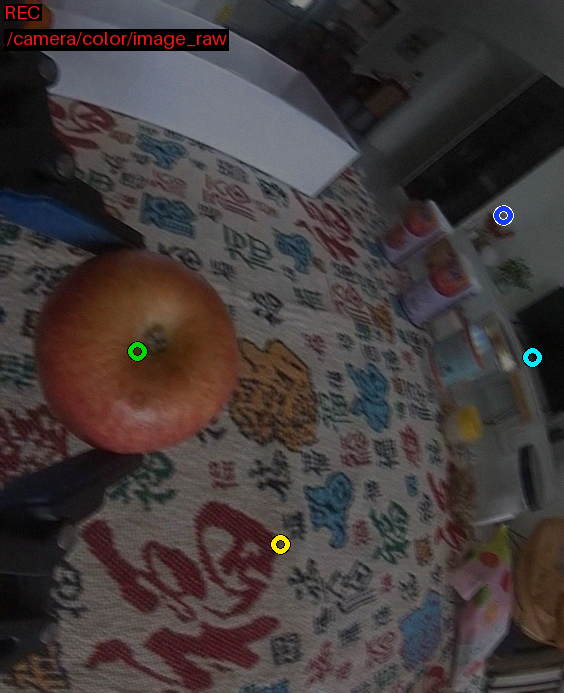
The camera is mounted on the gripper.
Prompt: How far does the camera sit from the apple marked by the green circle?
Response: Around 8.3 centimetres.

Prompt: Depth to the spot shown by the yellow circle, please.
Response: About 20.4 centimetres.

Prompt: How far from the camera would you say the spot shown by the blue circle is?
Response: Somewhere near 250.6 centimetres.

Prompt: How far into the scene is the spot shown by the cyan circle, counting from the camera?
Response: It's about 227.0 centimetres away.

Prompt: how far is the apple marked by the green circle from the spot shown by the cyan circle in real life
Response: The distance is about 297.5 centimetres.

